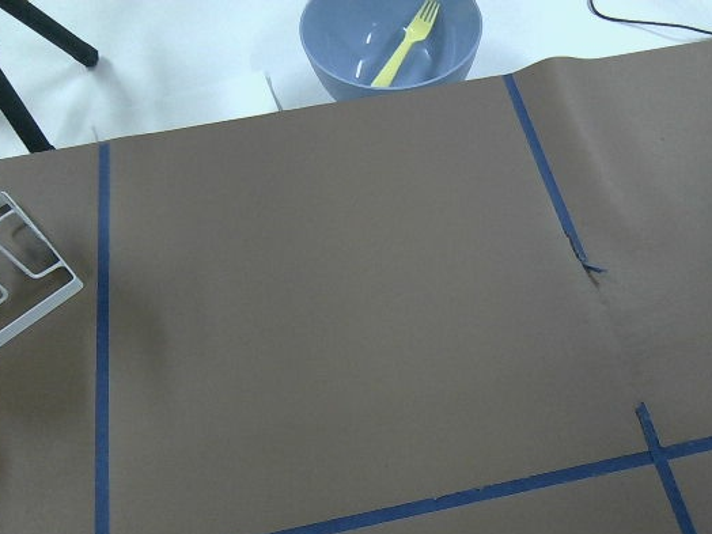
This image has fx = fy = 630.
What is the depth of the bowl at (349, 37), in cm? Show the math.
Actual size ≈ 18.2 cm
Edges: (305, 50), (476, 50)
Size in the image = 476 - 305 = 171 px
Depth = focal length × actual size / size in the image = 630 × 18.2 / 171 = 67.1 cm
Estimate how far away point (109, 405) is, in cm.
48.7
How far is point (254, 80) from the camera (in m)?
0.776
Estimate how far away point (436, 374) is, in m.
0.495
